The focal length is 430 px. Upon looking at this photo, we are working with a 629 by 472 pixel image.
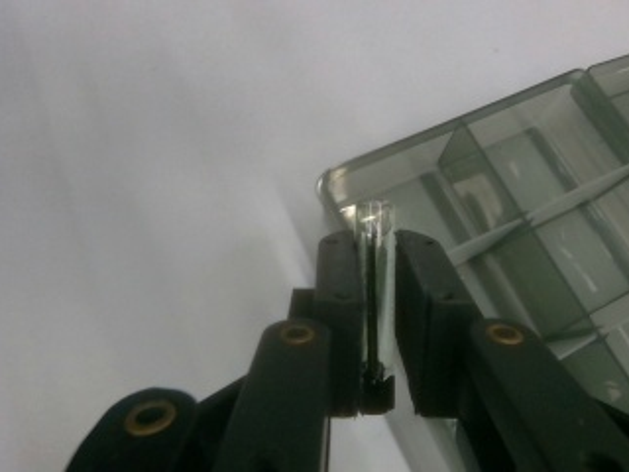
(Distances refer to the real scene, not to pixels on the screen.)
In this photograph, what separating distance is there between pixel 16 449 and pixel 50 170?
0.12 metres

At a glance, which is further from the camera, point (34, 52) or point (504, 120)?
point (34, 52)

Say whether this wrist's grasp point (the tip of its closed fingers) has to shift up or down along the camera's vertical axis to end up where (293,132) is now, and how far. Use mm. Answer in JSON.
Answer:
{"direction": "up", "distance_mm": 61}

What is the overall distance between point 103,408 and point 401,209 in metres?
0.15

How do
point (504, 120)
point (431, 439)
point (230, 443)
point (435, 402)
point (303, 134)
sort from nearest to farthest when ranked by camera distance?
point (230, 443), point (435, 402), point (431, 439), point (504, 120), point (303, 134)

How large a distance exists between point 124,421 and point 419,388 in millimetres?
49

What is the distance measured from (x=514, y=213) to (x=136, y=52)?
0.20m

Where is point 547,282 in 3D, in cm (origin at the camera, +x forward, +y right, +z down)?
(16.0, 9.0, 1.8)

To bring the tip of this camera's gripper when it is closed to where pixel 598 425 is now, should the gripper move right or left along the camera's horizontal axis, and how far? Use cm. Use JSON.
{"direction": "right", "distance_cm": 2.0}

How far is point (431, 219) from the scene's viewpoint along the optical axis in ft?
0.66

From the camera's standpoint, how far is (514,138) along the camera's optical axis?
215mm

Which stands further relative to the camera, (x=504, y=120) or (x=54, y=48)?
(x=54, y=48)

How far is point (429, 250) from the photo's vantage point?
88mm

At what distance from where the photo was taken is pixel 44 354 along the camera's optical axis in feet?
0.59

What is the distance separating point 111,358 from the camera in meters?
0.18

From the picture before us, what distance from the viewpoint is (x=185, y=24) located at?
236 millimetres

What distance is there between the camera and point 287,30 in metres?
0.24

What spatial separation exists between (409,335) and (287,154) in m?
0.15

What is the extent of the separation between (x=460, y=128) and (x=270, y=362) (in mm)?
144

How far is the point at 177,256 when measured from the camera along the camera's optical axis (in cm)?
19.5

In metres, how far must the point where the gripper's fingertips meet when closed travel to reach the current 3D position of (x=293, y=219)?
0.09

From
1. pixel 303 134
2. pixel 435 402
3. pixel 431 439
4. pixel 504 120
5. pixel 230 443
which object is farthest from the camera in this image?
pixel 303 134

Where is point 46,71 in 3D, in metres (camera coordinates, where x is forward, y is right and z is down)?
(0.225, -0.138, -0.084)

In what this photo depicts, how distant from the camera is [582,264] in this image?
194 mm

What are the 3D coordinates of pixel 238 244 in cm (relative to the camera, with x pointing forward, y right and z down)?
(19.7, -3.4, 0.4)

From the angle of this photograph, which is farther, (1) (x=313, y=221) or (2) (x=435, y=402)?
(1) (x=313, y=221)

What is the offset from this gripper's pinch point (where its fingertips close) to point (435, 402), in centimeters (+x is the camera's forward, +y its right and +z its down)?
(-3.5, 0.8, 2.2)
